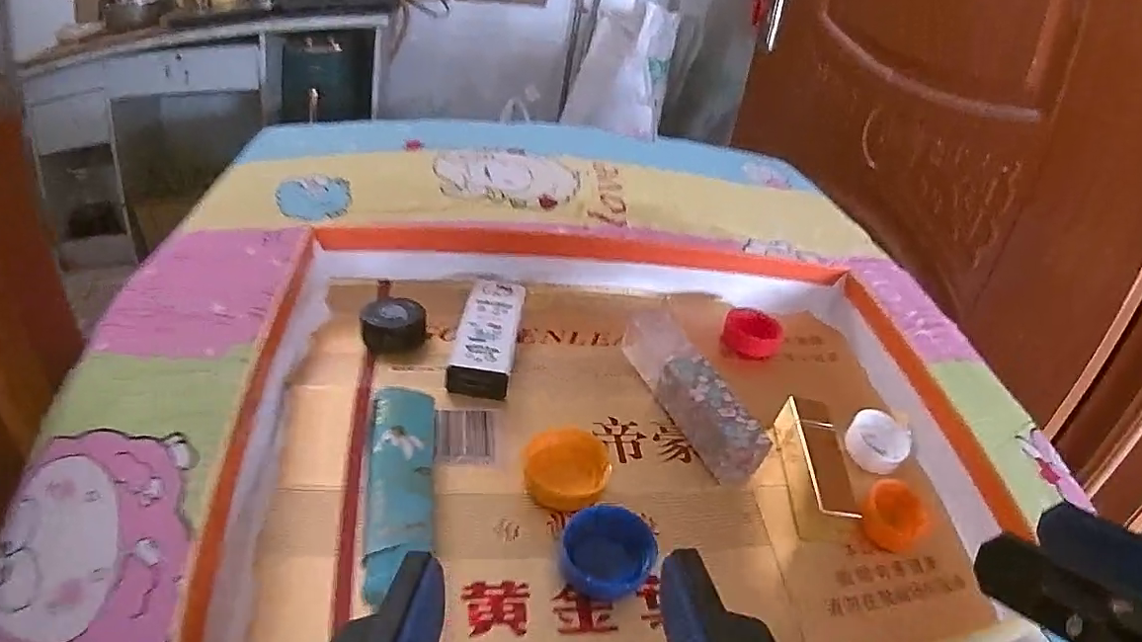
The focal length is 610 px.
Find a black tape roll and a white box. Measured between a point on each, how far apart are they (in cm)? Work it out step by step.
Black tape roll: pixel (395, 322), depth: about 25.3 cm
White box: pixel (486, 352), depth: about 24.1 cm
Offset across the image: about 4.4 cm
Depth offset = 25.3 - 24.1 = 1.2 cm
Straight-line distance = sqrt(offset across the image^2 + depth offset^2) = sqrt(4.4^2 + 1.2^2) = 4.6 cm
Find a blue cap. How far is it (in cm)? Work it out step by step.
Position in the image: (608, 552)
Edge pixels: (583, 599), (629, 509)
Span in pixels = sqrt((629 - 583)^2 + (599 - 509)^2) = 101 px
Actual span: about 3.3 cm
Depth = focal length * actual span / span in pixels = 610 * 3.3 / 101 = 19.9 cm
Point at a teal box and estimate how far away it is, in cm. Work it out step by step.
Position in the image: (397, 490)
Edge pixels: (363, 495), (433, 496)
Span in pixels = sqrt((433 - 363)^2 + (496 - 495)^2) = 70 px
Actual span: about 2.3 cm
Depth = focal length * actual span / span in pixels = 610 * 2.3 / 70 = 20.0 cm
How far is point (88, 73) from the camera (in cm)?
113.4
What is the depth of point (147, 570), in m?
0.163
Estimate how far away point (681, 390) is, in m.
0.236
